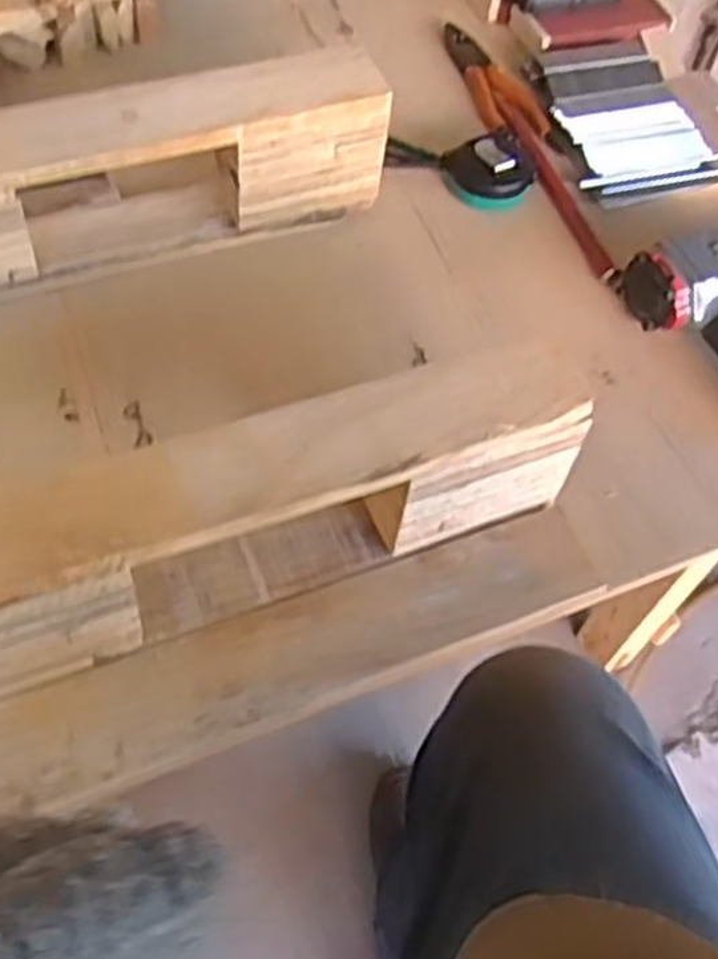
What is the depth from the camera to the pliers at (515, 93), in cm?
87.1
